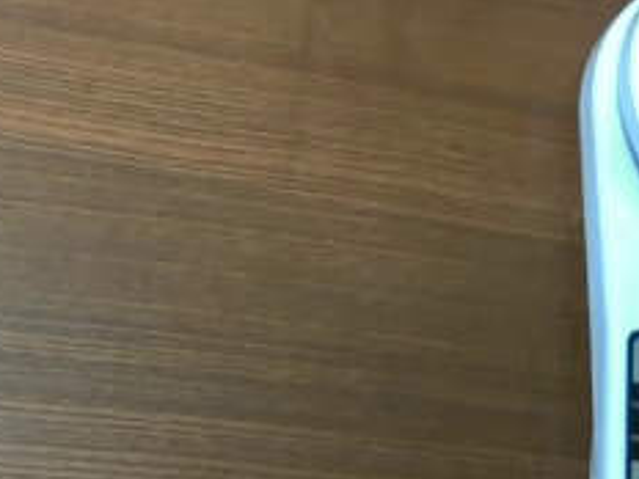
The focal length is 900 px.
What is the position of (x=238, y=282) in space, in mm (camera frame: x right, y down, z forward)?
(-27, 14, 289)

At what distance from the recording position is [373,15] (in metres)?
0.35

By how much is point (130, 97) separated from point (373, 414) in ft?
0.45

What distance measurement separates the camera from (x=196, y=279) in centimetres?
28.6

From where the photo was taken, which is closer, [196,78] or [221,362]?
[221,362]

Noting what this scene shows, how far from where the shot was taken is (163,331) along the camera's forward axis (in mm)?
276

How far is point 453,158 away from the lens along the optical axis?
12.99 inches

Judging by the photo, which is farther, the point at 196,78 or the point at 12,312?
the point at 196,78

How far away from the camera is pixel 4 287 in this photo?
0.27 meters

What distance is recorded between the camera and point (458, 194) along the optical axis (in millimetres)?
324

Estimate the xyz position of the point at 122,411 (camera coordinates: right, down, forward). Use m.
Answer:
(-0.059, 0.052, 0.262)

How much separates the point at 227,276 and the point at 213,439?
0.05 m

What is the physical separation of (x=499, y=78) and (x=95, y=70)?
0.15 metres

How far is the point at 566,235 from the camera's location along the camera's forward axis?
327 mm

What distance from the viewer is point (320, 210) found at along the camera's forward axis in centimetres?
30.8

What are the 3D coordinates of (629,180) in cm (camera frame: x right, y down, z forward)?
(10.4, -2.0, 31.5)

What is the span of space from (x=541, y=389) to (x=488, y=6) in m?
0.16

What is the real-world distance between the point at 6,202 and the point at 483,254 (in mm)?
161

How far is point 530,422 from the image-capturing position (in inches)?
11.51

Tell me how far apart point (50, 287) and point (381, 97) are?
0.457 feet
